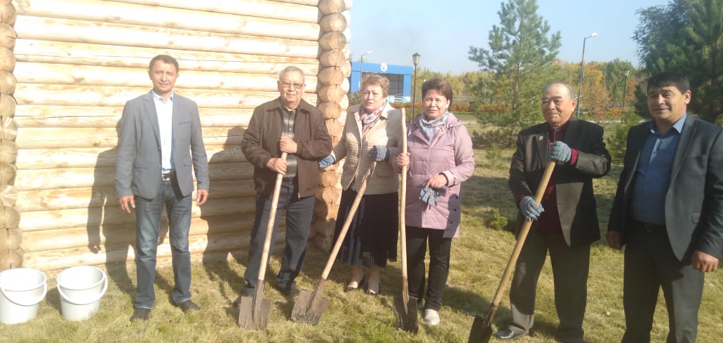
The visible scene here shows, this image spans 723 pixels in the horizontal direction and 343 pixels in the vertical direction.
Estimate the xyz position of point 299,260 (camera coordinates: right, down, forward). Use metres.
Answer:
(-0.61, 0.88, 4.85)

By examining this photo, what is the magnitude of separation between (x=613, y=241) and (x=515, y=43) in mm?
18276

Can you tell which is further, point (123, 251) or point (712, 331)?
point (123, 251)

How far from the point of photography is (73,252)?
504 centimetres

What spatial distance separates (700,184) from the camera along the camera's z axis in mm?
3004

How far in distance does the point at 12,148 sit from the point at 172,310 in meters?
2.07

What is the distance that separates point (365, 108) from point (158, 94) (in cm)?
174

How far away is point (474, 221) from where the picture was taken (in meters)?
8.12

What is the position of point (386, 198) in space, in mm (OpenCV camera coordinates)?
(234, 254, 4574)

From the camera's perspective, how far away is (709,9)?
24.6ft

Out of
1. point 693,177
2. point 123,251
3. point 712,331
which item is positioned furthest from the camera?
point 123,251

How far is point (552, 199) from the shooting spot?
3.68 m

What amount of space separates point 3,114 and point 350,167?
313 cm

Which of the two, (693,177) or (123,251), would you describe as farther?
(123,251)

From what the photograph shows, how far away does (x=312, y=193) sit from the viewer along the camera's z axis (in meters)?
4.66

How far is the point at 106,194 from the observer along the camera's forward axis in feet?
16.6

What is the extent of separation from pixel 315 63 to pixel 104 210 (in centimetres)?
285

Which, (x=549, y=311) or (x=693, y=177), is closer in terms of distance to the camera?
(x=693, y=177)

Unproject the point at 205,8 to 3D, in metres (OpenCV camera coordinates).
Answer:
(-1.68, -1.76, 5.32)

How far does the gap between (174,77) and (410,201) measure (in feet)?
7.25

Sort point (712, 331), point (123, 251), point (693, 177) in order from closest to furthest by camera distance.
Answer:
point (693, 177)
point (712, 331)
point (123, 251)

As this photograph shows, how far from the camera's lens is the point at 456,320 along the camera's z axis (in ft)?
14.3

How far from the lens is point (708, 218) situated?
300 centimetres
